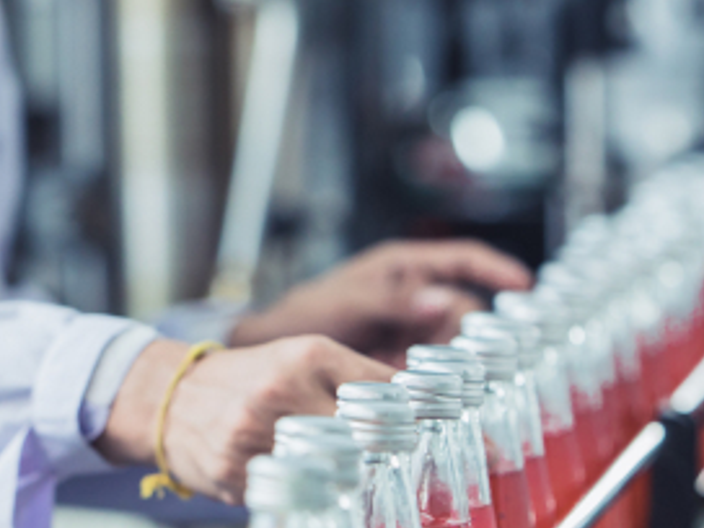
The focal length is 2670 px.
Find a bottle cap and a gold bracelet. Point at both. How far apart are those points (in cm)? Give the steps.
Bottle cap: pixel (291, 485), depth ≈ 83.7 cm
Gold bracelet: pixel (164, 467), depth ≈ 116.3 cm
Gap in the image plane ≈ 5.0 cm
Depth gap = 116.3 - 83.7 = 32.6 cm
Total distance = √(gap in the image plane² + depth gap²) = √(5.0² + 32.6²) = 33.0 cm
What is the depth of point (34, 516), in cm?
121.5
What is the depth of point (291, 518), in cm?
84.9
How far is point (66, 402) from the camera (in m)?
1.175
